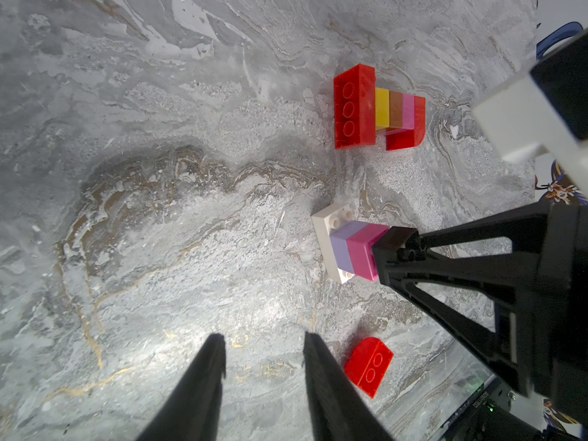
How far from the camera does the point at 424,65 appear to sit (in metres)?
0.313

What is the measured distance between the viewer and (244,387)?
0.213 meters

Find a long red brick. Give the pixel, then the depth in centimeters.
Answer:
(355,107), 22.2 centimeters

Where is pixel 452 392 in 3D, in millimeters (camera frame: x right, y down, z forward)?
(240, 246, 422)

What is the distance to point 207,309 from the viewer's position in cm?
18.6

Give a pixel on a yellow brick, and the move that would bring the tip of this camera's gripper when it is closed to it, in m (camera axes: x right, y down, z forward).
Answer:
[381,108], offset (0.089, -0.141, 0.133)

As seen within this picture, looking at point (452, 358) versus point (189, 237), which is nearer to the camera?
point (189, 237)

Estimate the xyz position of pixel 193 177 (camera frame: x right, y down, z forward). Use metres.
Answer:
(-0.074, -0.029, 0.170)

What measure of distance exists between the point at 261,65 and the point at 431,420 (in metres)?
0.489

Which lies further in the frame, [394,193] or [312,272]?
[394,193]

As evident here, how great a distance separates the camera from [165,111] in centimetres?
15.6

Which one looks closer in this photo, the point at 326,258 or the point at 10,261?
the point at 10,261

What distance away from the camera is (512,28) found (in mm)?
441

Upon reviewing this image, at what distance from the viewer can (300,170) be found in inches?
8.80

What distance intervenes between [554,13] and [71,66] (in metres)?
0.803

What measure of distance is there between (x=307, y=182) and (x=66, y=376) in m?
0.214

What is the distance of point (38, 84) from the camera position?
0.387 ft

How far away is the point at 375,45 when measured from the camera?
10.40 inches

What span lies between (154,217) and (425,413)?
0.436 metres
